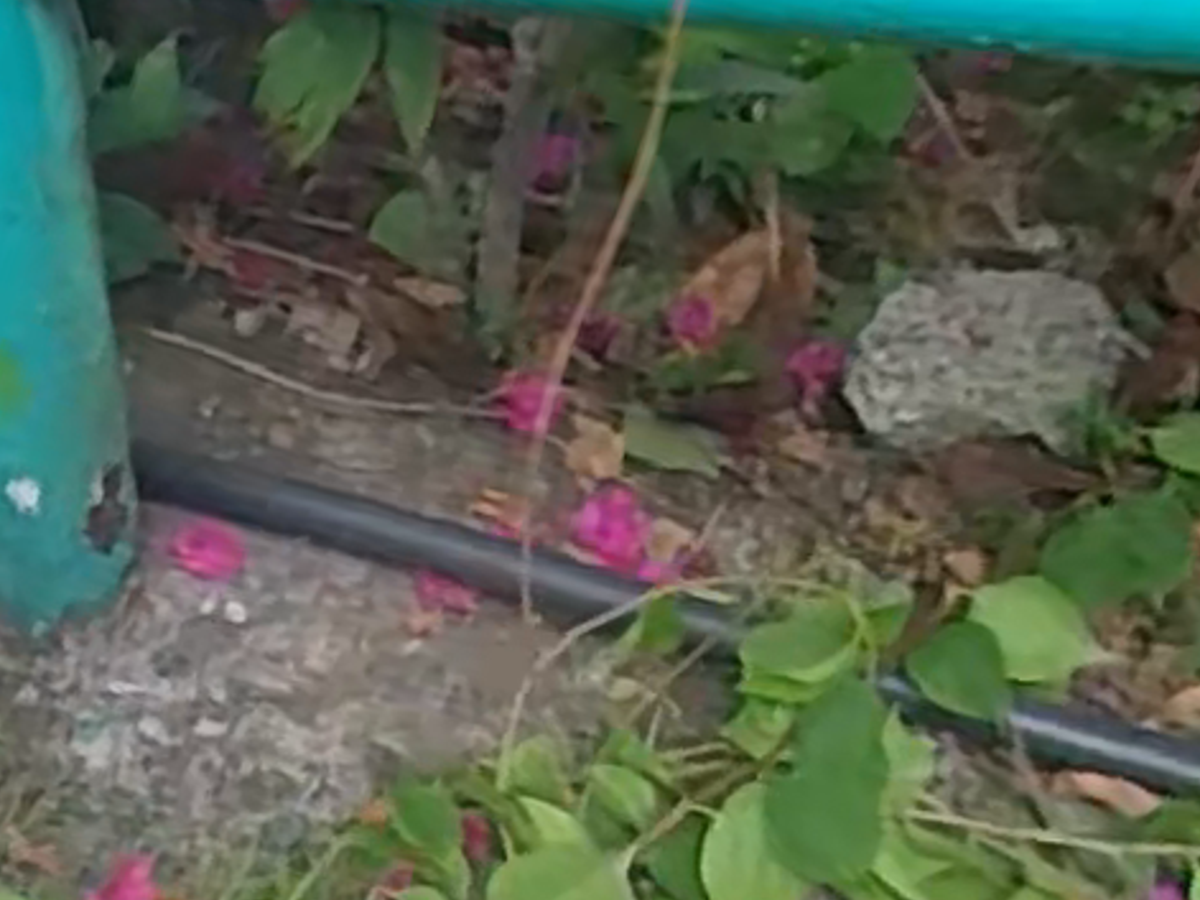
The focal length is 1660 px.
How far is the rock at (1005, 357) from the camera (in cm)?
89.2
